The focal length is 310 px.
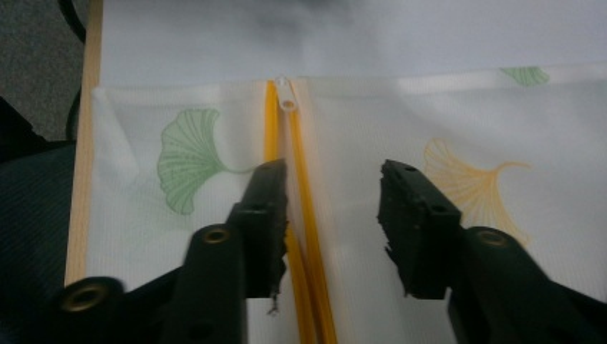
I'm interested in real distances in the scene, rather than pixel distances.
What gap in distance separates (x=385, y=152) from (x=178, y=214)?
0.356 feet

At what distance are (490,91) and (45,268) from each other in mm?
298

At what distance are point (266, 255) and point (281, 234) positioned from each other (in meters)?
0.012

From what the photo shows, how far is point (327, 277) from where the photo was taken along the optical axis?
0.142 meters

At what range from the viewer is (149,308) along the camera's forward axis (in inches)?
2.43

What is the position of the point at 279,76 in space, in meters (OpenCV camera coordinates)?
(-0.013, -0.054, 0.178)

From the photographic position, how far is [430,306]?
0.140 m

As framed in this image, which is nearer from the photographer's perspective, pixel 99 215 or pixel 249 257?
pixel 249 257

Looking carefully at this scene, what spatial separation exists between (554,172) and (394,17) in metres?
0.132

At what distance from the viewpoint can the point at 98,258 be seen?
137 mm

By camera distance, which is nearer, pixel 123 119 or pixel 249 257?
pixel 249 257

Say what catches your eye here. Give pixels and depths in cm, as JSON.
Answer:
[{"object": "yellow zipper", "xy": [304, 237], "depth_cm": 14.7}]

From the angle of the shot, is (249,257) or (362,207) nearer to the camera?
(249,257)

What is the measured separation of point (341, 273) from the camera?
0.143 metres

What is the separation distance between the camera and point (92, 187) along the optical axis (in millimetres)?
147

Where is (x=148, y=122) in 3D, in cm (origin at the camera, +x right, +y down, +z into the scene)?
(-7.9, -2.5, 15.9)

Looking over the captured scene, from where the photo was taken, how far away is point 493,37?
0.203 meters

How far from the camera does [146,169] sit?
0.152 meters
